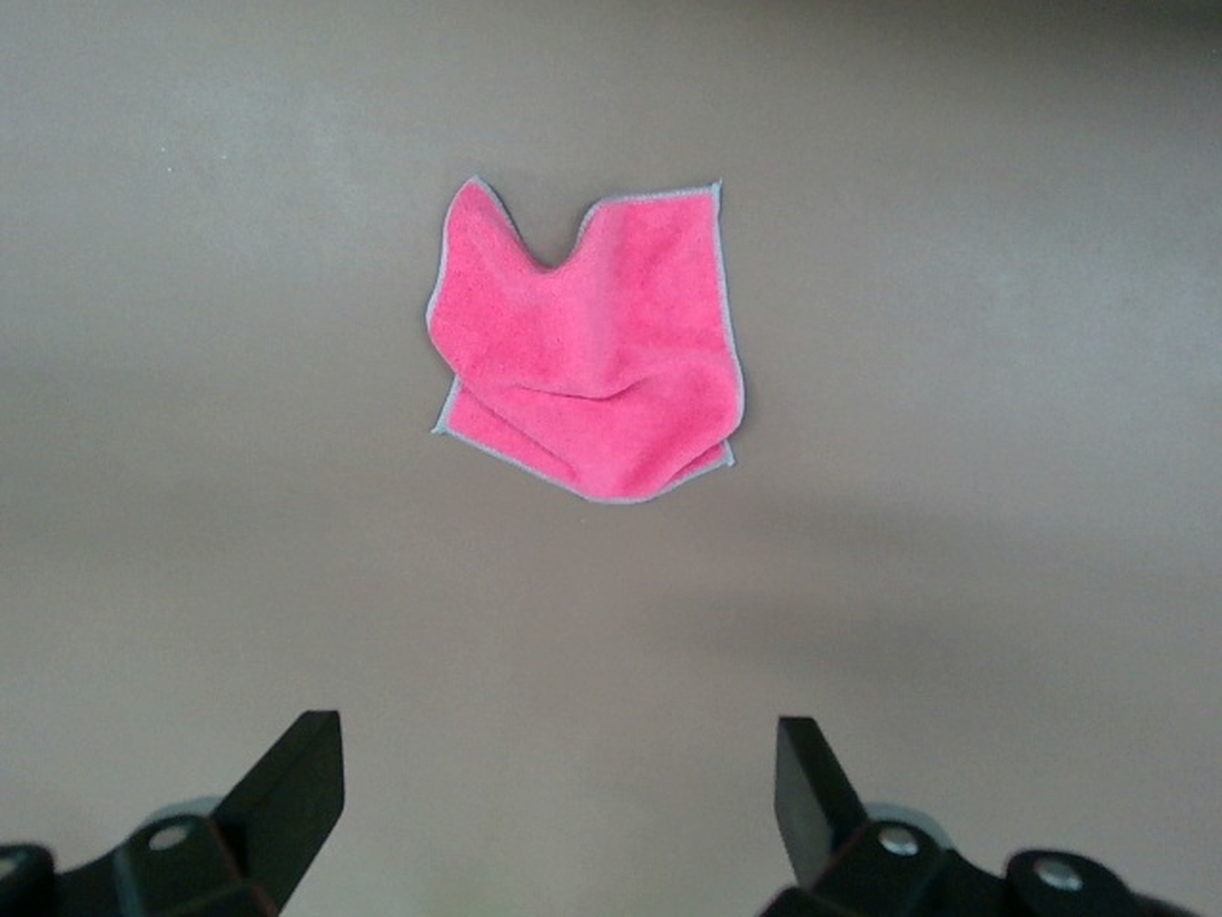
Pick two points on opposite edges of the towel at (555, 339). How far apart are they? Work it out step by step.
Actual size: about 21.4 cm
Opposite edges: (432, 337), (733, 344)
Size in the image = sqrt((733 - 432)^2 + (344 - 337)^2) = 301 px
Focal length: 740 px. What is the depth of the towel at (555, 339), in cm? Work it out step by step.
Depth = focal length * actual size / size in the image = 740 * 21.4 / 301 = 52.6 cm
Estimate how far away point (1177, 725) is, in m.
0.592
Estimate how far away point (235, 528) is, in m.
0.557
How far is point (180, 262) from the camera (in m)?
0.518
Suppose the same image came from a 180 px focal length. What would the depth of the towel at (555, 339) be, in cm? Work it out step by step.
Depth = focal length * actual size / size in the image = 180 * 21.4 / 301 = 12.8 cm
